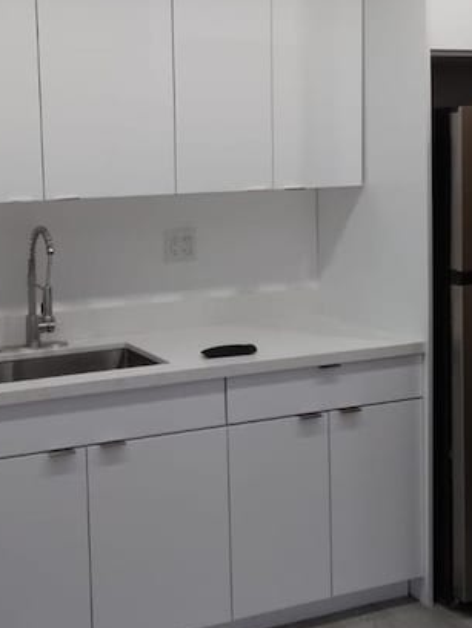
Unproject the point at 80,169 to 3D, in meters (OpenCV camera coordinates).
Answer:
(-0.47, -0.44, 2.76)

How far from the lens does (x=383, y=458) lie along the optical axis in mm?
3104

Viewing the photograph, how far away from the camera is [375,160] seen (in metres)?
3.19

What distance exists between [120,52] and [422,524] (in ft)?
5.98

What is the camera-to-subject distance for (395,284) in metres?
3.16

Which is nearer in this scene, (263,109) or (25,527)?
(25,527)

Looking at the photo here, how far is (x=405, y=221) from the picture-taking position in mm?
3069

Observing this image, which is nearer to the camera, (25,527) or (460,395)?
(25,527)

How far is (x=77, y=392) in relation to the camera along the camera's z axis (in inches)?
101

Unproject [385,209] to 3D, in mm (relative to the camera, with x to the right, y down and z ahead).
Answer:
(501, -357, 3168)

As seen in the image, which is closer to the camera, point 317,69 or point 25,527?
point 25,527

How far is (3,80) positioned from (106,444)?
3.59 feet

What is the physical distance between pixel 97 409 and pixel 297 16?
4.80 feet

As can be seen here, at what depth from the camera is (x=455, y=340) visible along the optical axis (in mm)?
3014

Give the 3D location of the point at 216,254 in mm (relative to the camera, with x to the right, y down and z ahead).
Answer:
(-75, -221, 3384)

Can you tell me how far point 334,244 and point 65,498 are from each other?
4.77 ft

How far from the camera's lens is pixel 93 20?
107 inches

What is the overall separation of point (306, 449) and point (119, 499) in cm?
63

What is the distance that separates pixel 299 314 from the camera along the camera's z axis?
11.6 ft

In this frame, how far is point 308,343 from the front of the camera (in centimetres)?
307

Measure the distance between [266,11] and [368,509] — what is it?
1.65 m
